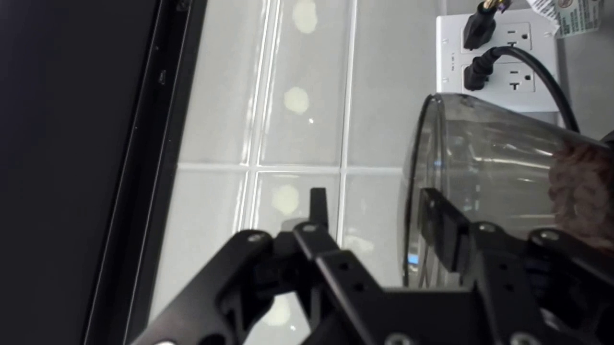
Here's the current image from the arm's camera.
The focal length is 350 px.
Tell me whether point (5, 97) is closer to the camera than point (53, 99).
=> Yes.
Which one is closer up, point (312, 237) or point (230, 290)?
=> Point (230, 290).
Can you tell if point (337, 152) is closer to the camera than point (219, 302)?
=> No.
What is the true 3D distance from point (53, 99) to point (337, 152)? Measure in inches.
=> 10.4 inches.
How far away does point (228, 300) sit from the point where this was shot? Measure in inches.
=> 3.6 inches.
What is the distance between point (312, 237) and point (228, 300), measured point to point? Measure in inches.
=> 1.5 inches.
